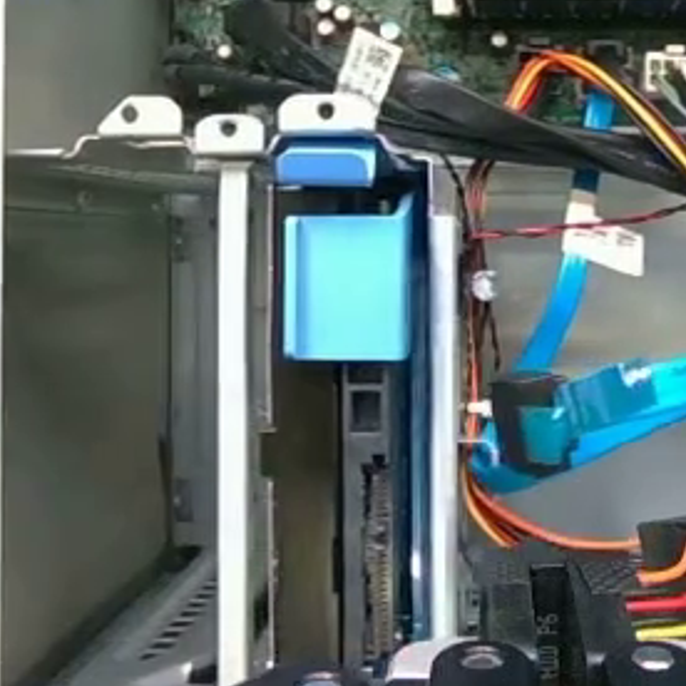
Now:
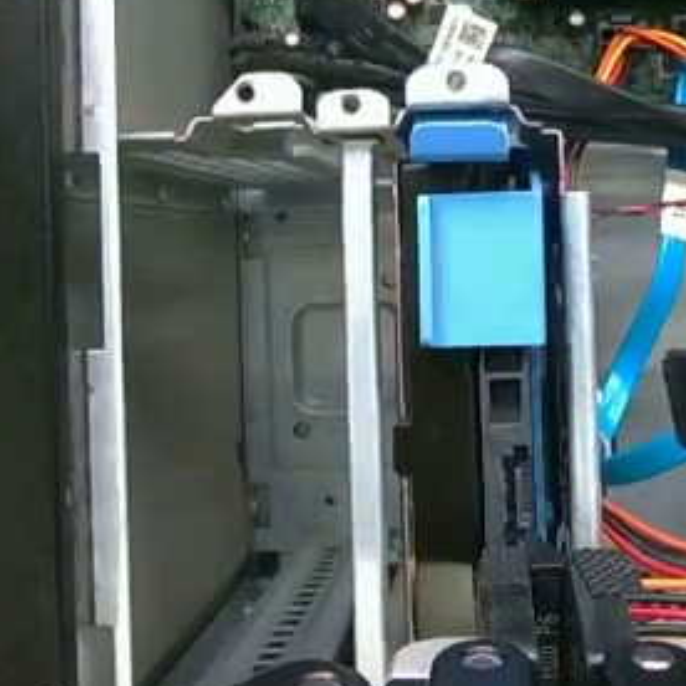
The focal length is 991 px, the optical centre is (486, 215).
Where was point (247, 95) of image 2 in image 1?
[131, 116]
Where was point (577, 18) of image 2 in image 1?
[499, 40]
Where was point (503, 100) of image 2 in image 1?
[370, 129]
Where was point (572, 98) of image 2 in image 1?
[475, 120]
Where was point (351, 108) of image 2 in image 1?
[228, 131]
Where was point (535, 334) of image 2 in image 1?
[394, 350]
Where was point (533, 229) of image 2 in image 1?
[393, 252]
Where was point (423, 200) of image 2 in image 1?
[291, 220]
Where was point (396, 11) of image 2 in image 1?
[325, 27]
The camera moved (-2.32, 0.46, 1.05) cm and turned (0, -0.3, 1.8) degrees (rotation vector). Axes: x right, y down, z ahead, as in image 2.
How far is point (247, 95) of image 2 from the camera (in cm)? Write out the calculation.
Match in image 1: (131, 116)
Lens distortion: small
Corrected for the turn = (131, 116) rotated by (0, 0.3, -1.8) degrees = (134, 127)
Shift in x = 134 - 247 = -113 px
Pixels from centre = 134 - 486 = -352 px
Depth = (focal length × move right - pixels from centre × move ahead) / shift = (991 × (-2.32) - (-352) × 1.05) / (-113) = (-2299.12 - (-369.6)) / (-113) = -1929.52 / (-113) = 17.1 cm
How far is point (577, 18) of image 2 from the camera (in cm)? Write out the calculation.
Match in image 1: (499, 40)
Lens distortion: small
Corrected for the turn = (499, 40) rotated by (0, 0.3, -1.8) degrees = (499, 40)
Shift in x = 499 - 577 = -78 px
Pixels from centre = 499 - 486 = 13 px
Depth = (focal length × move right - pixels from centre × move ahead) / shift = (991 × (-2.32) - 13 × 1.05) / (-78) = (-2299.12 - 13.65) / (-78) = -2312.77 / (-78) = 29.7 cm
